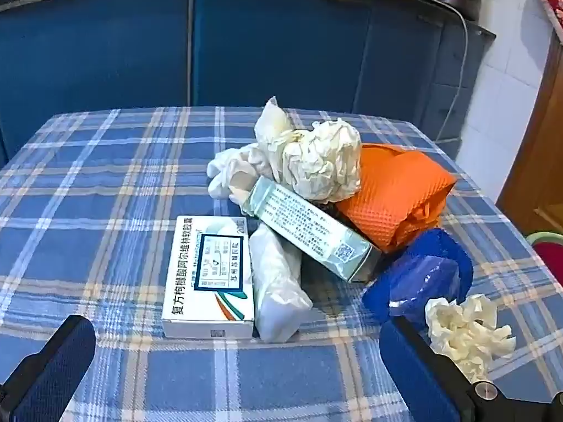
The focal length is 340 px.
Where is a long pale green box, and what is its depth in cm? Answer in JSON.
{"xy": [310, 229], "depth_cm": 19.1}
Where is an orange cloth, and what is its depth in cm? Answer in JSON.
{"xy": [399, 190], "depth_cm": 20.3}
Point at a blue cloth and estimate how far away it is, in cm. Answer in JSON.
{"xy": [424, 272], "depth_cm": 17.2}
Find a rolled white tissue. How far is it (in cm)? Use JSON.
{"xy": [277, 289], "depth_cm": 17.2}
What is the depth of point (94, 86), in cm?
53.7
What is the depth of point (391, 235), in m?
0.20
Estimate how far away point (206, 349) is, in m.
0.17
